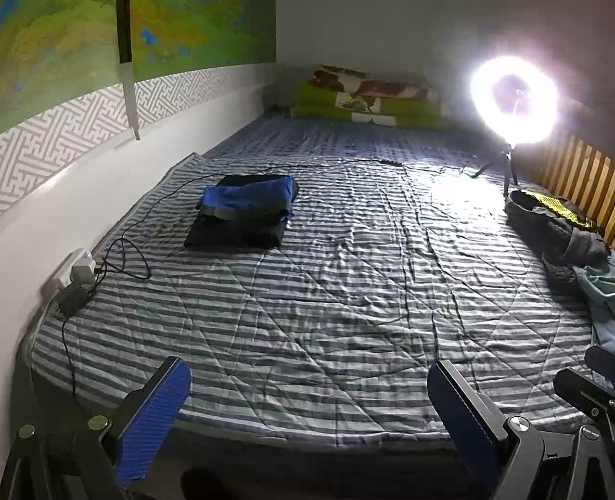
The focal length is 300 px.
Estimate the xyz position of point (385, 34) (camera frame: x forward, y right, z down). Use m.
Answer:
(1.481, 0.486, -1.380)

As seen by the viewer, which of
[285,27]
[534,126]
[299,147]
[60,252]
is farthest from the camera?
[285,27]

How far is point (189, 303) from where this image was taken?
455mm

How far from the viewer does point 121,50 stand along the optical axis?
485 millimetres

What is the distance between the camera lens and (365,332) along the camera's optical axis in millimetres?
405

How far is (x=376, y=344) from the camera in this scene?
38.8 cm

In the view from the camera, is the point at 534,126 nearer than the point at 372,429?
No

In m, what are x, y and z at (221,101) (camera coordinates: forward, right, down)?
(1.141, -0.372, -0.651)

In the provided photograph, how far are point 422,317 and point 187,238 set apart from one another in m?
0.466

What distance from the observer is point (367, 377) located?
0.347 metres

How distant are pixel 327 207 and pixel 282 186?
0.126m

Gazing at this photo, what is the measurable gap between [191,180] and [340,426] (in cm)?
79.6

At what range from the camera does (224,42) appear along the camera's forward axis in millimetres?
968

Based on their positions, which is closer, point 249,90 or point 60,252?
point 60,252

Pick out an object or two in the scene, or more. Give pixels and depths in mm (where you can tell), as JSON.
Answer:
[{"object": "blue striped garment", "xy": [250, 198], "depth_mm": 626}, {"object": "lit ring light", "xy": [515, 99]}, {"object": "striped quilt", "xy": [356, 282], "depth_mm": 490}]

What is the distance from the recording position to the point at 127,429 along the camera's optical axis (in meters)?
0.061

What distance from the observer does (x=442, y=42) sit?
142.5 centimetres

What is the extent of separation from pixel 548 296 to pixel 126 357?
29.58 inches
